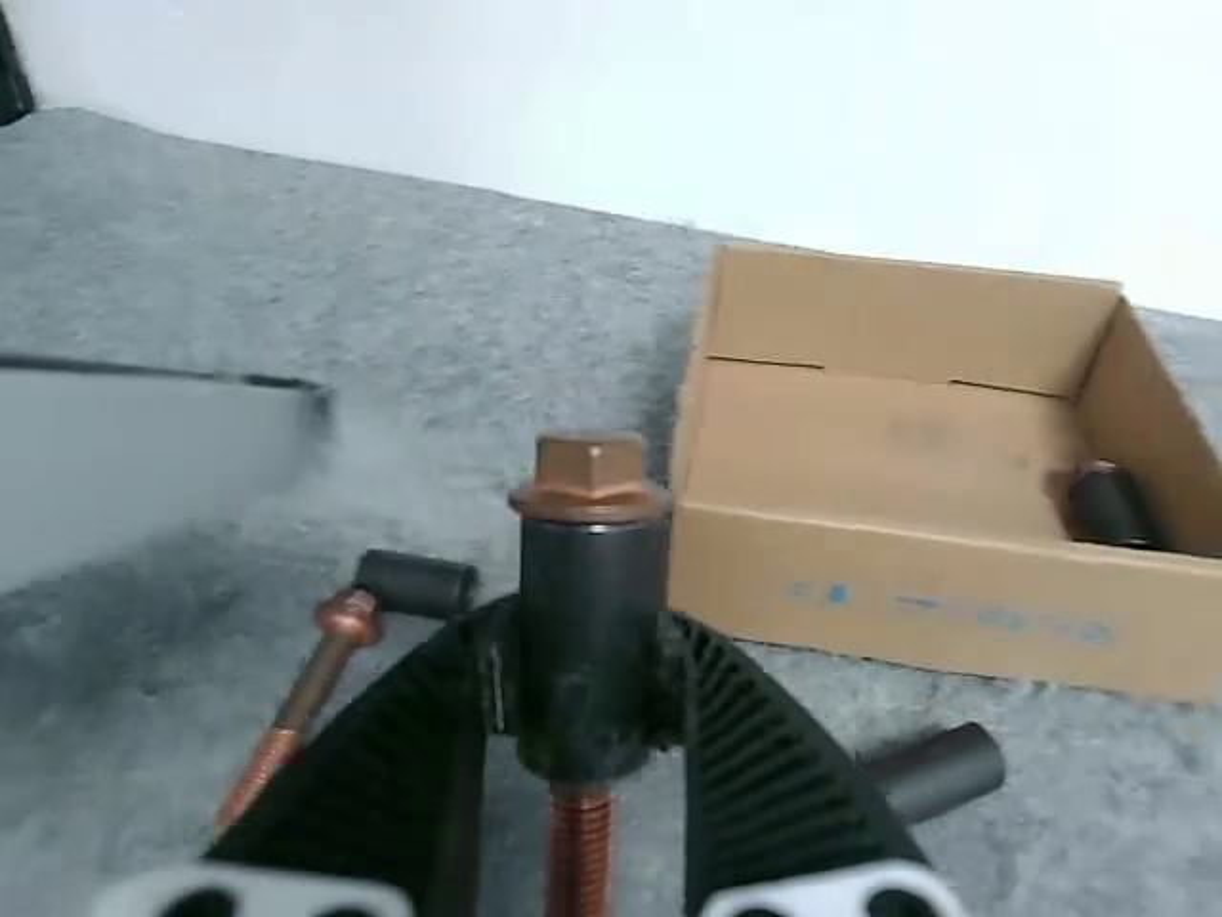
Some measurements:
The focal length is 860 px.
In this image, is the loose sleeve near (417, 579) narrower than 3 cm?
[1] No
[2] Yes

2

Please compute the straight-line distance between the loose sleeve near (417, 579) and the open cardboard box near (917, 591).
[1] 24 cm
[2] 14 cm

2

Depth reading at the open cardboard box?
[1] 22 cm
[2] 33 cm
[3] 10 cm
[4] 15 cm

1

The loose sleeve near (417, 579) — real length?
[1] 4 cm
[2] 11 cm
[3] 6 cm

1

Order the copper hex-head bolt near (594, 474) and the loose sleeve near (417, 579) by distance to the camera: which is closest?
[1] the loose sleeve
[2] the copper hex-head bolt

2

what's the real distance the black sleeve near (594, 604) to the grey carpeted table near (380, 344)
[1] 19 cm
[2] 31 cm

2

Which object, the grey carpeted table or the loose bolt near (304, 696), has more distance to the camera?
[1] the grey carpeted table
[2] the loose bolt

1

